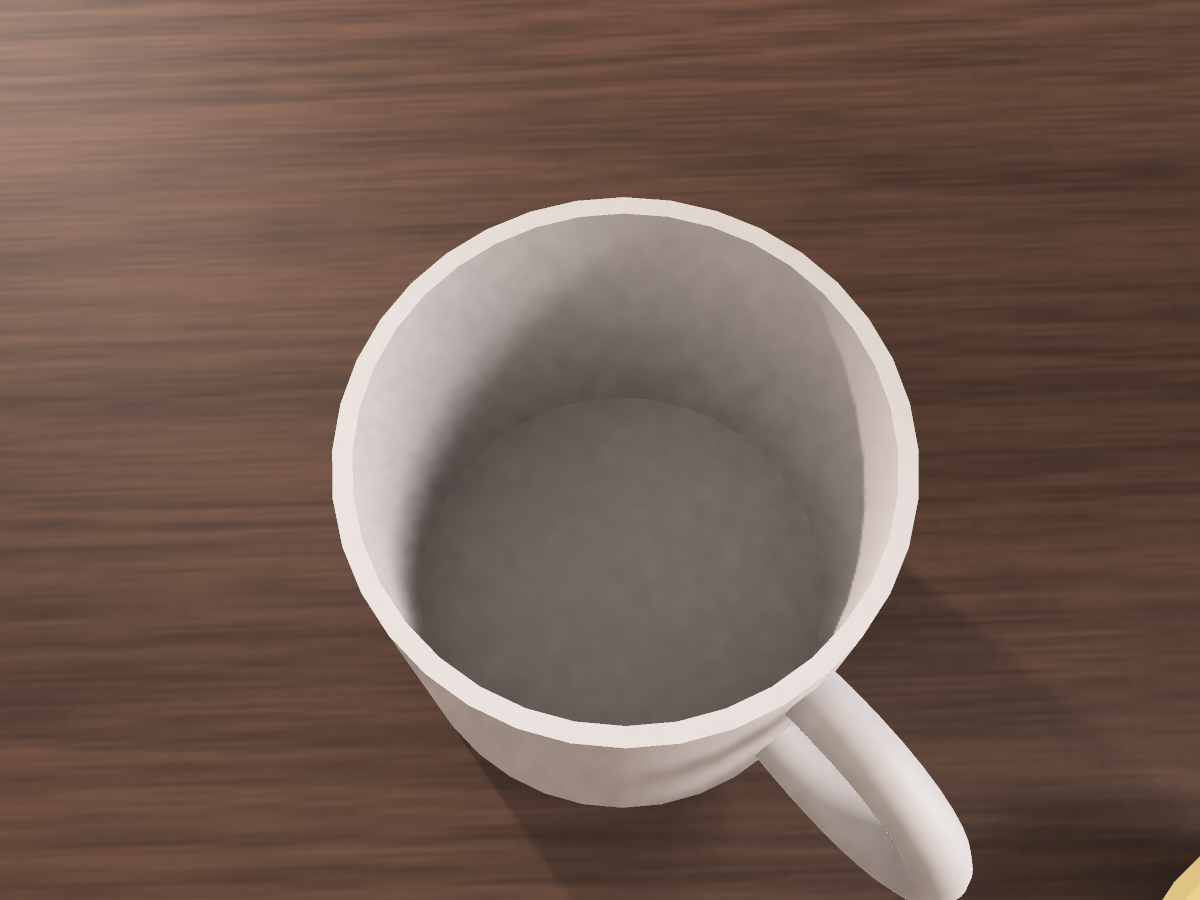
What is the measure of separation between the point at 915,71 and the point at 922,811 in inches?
7.50

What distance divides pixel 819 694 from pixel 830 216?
0.140 metres

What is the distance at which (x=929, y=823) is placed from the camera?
18.6 cm

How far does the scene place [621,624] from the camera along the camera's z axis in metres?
0.260

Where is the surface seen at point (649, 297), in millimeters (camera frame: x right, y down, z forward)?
(9, -27, 234)

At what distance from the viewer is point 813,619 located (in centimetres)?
26.0

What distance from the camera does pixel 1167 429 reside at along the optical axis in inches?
10.94

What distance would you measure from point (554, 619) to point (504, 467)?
0.111ft

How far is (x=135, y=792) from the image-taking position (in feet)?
0.831

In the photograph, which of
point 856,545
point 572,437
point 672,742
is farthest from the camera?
point 572,437

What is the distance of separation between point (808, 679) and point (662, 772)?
0.036m

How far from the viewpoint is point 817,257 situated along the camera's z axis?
0.963ft

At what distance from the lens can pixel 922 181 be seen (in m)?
0.300

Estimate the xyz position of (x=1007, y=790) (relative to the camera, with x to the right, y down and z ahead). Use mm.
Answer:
(78, 65, 252)

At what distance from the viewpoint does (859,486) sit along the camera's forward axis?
0.222m

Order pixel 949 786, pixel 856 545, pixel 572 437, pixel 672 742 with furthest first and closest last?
pixel 572 437, pixel 949 786, pixel 856 545, pixel 672 742

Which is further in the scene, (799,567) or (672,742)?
(799,567)

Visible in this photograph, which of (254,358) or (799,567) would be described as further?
(254,358)

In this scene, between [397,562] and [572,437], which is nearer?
[397,562]

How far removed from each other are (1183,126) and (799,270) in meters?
0.152

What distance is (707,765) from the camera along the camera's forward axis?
21.1cm

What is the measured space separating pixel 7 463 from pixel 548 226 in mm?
141

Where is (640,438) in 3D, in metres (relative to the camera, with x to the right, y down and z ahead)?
(0.008, -0.002, 0.274)
